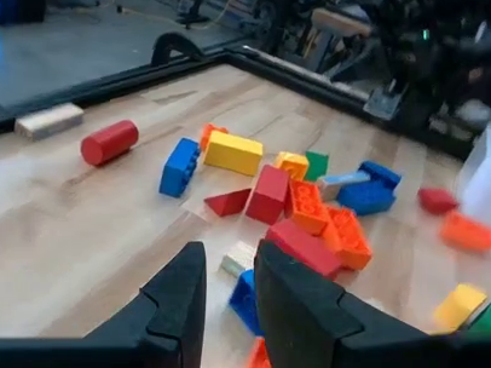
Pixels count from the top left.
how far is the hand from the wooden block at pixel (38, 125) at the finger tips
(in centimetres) Something like 34.6 centimetres.
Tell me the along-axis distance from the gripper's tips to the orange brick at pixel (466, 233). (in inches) Close to 11.3 inches.
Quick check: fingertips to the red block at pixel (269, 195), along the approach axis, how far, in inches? 9.8 inches ahead.
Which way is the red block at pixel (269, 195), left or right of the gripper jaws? Right, that's it.
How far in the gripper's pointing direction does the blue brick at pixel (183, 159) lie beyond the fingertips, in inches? Looks like 10.8 inches.
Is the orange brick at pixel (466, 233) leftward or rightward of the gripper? From what I can see, right.
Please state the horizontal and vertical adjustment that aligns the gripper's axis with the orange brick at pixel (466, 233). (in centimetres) Move the gripper 28.8 centimetres to the right and 12.9 centimetres down.
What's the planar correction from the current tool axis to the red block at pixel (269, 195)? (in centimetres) To line the gripper up with the red block at pixel (269, 195) in its own frame, it should move 6.2 centimetres to the right and 7.2 centimetres down.
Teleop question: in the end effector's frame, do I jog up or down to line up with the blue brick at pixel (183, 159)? To aim directly at the blue brick at pixel (183, 159), the end effector must shift, in its own frame, down.
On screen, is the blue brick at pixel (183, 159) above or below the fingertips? The blue brick at pixel (183, 159) appears above the fingertips in the picture.
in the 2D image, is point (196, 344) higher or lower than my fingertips In the 2D image, point (196, 344) appears lower than the fingertips.
